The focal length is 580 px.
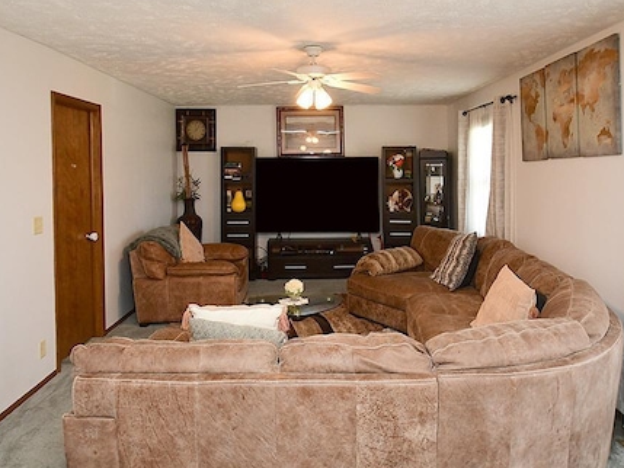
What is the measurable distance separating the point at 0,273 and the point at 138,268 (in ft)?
6.76

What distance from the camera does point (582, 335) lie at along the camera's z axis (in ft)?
7.96

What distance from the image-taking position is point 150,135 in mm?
6786

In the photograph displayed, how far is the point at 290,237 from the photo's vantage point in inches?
324

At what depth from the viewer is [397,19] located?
347 cm

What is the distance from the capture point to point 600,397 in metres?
2.44

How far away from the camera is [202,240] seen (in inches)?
321

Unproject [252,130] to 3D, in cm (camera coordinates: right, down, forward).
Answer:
(-83, -145, 803)

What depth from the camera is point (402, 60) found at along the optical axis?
4711 millimetres

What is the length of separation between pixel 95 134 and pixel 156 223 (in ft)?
6.68

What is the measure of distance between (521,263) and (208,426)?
279 centimetres

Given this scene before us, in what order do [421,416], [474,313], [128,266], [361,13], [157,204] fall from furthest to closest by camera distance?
[157,204]
[128,266]
[474,313]
[361,13]
[421,416]

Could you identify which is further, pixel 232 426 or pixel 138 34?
pixel 138 34

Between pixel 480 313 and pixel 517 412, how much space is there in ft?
4.77

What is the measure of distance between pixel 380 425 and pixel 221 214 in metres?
5.97

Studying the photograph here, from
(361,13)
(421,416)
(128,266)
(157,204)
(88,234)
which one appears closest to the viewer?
(421,416)

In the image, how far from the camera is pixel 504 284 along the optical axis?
3533 millimetres

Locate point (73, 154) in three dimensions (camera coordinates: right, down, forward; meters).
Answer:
(-2.00, -0.66, 4.86)

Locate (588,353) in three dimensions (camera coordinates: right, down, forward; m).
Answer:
(1.15, 0.50, 2.39)

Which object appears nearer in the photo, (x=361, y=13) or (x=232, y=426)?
(x=232, y=426)

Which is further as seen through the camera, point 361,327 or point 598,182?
point 361,327

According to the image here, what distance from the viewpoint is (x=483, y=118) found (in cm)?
618

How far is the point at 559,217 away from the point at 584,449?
8.04 feet
